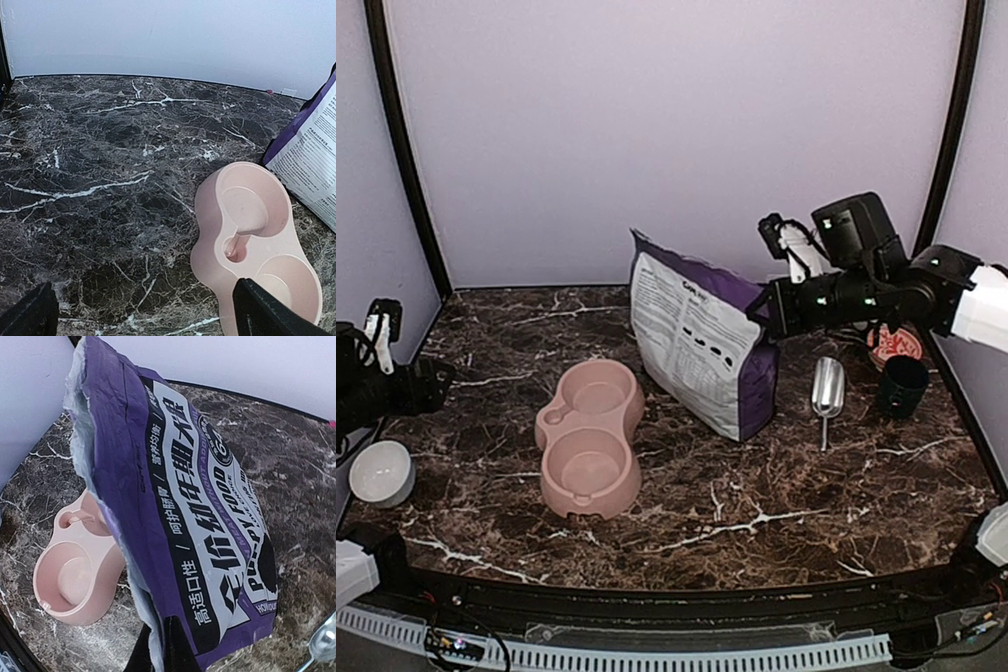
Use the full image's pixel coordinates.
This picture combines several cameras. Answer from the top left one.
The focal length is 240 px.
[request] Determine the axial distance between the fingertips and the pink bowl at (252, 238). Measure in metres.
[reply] 0.161 meters.
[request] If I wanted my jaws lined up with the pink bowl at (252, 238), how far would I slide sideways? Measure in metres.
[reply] Right 0.142 meters.
